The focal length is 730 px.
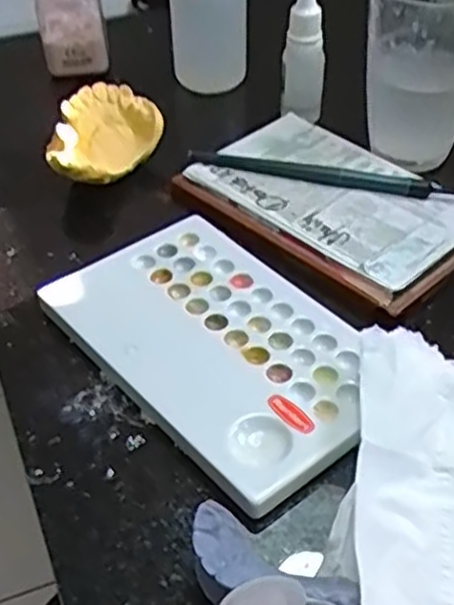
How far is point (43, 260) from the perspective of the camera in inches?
14.91

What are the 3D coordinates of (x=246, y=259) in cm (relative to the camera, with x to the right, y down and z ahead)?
(0.9, -2.0, 35.8)

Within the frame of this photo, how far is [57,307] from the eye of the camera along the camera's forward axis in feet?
1.090

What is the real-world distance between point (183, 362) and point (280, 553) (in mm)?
95

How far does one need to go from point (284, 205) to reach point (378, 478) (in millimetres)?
173

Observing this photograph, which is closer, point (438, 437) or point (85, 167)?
point (438, 437)

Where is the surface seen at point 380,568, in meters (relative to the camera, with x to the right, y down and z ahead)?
(0.050, 0.086, 0.227)

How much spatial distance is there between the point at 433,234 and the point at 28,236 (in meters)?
0.211

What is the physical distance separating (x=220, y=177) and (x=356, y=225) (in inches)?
3.19

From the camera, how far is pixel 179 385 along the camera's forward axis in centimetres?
30.2

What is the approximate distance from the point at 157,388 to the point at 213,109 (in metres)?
0.262

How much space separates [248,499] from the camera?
0.260 metres

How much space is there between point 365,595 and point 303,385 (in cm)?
10.0

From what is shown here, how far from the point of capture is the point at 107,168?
40.5 centimetres

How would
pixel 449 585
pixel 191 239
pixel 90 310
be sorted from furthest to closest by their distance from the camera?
pixel 191 239
pixel 90 310
pixel 449 585

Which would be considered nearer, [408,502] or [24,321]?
[408,502]

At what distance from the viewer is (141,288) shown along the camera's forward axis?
34.2 centimetres

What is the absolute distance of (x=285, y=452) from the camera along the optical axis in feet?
0.894

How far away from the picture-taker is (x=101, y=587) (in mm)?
245

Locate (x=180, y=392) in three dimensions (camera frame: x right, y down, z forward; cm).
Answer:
(-1.9, 3.8, 30.1)

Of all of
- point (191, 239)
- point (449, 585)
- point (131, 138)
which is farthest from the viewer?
point (131, 138)

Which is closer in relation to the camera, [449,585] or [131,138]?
[449,585]

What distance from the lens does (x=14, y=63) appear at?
0.533m
